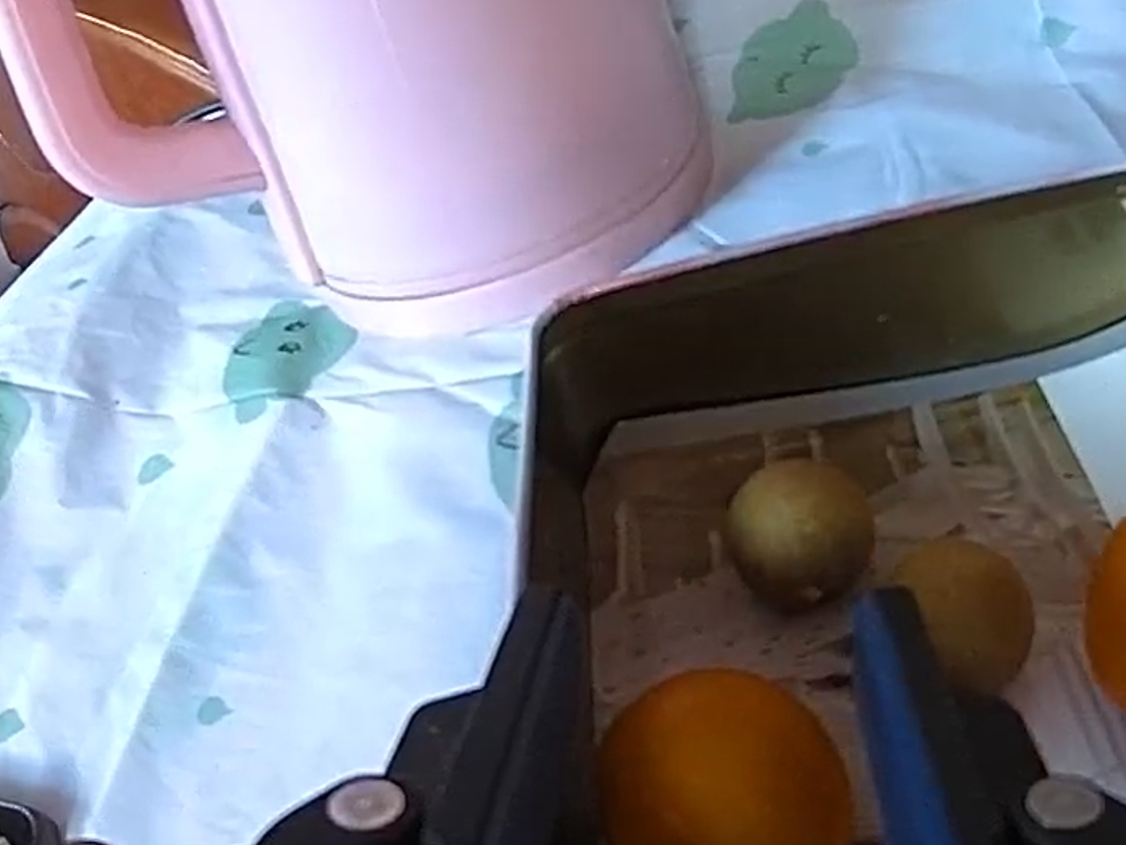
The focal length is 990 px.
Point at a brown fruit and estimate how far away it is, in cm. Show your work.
Location: (798, 528)
Endpoints: (733, 564), (865, 498)
Size in pixels = sqrt((865 - 733)^2 + (564 - 498)^2) = 148 px
True size ≈ 2.5 cm
Distance from the camera = focal length * true size / size in pixels = 990 * 2.5 / 148 = 16.7 cm
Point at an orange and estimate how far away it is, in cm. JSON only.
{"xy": [725, 798], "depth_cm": 11.6}
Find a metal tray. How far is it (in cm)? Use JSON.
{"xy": [922, 293], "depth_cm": 19.7}
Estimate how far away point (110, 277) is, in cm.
30.9
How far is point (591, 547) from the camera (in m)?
0.193
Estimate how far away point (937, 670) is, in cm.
9.8
